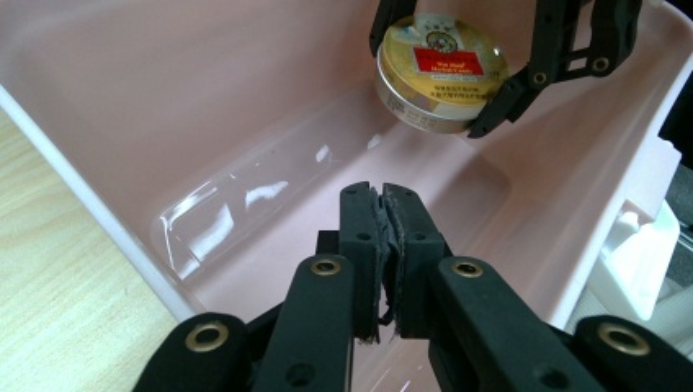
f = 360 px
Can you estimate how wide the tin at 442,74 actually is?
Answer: 6 cm
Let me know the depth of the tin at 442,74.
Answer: 18 cm
